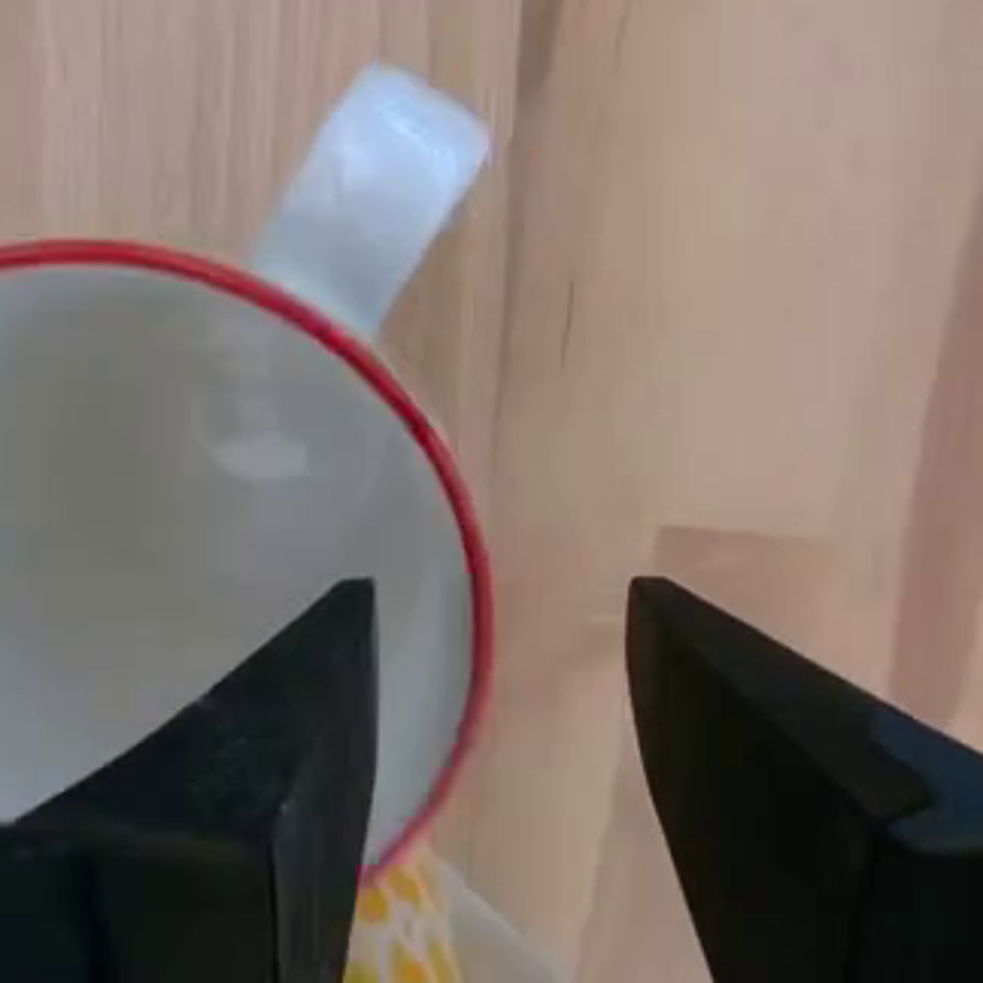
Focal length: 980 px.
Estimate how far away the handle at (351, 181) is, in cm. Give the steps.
Physical size ≈ 1.7 cm
Edge pixels: (306, 153), (434, 235)
Size in the image = sqrt((434 - 306)^2 + (235 - 153)^2) = 152 px
Distance from the camera = focal length * physical size / size in the image = 980 * 1.7 / 152 = 11.0 cm
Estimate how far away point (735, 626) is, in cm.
8.9
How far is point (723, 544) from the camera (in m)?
0.264
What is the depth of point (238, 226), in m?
0.201
